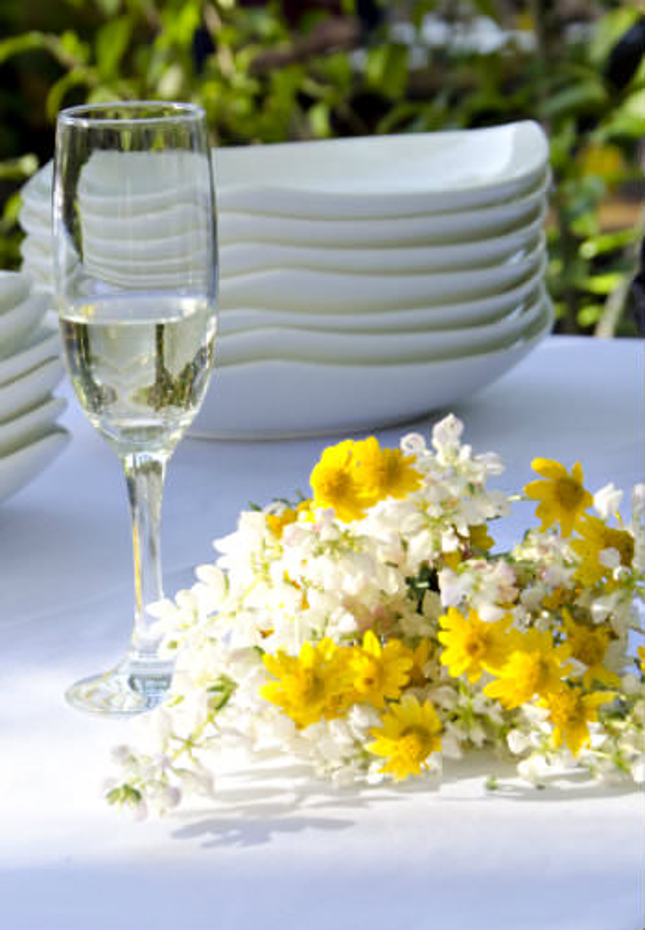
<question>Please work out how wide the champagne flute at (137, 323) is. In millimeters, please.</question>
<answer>53 mm.</answer>
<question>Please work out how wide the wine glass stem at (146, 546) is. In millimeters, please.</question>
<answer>9 mm.</answer>
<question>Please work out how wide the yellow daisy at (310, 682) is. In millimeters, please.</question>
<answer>28 mm.</answer>
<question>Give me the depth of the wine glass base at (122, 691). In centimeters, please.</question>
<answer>75.6 cm.</answer>
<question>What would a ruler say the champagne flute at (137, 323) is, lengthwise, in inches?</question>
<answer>8.3 in.</answer>
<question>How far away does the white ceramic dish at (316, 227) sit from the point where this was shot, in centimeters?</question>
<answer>101.0 cm.</answer>
